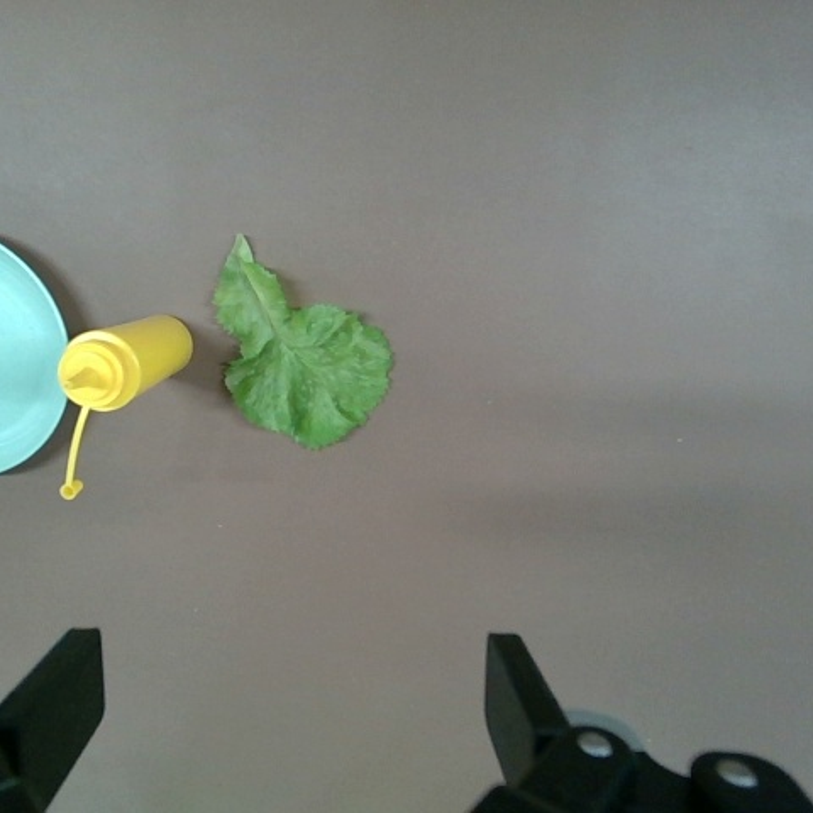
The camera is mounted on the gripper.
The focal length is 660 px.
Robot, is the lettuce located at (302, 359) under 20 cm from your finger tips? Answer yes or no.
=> no
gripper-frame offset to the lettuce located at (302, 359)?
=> left by 1.7 cm, up by 5.7 cm, forward by 35.2 cm
